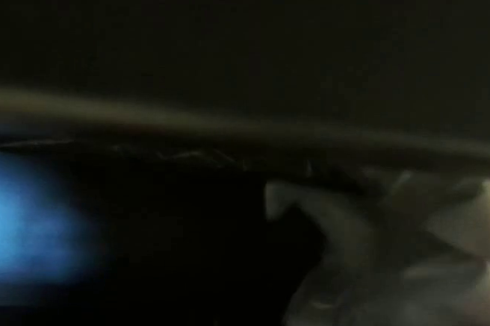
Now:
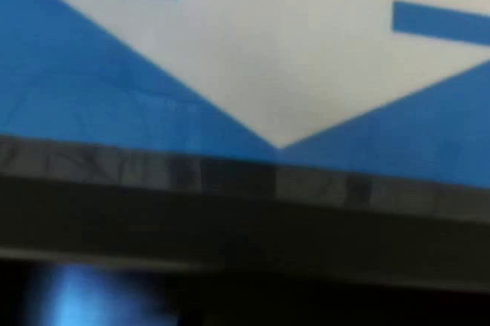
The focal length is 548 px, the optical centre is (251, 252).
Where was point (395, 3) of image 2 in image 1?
out of view
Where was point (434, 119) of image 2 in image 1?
out of view
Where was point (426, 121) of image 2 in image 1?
out of view
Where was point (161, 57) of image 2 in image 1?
out of view
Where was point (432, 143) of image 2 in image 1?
out of view
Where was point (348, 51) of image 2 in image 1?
out of view
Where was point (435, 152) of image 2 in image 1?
out of view
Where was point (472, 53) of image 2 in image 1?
out of view
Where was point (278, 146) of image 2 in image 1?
out of view
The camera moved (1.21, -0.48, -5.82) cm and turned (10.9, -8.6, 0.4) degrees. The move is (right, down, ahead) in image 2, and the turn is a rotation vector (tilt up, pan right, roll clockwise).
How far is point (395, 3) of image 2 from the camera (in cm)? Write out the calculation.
Match in image 1: out of view, so can't triangulate
Estimated depth ≈ 11.6 cm
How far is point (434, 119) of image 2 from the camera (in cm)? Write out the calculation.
Match in image 1: out of view, so can't triangulate
Estimated depth ≈ 11.6 cm
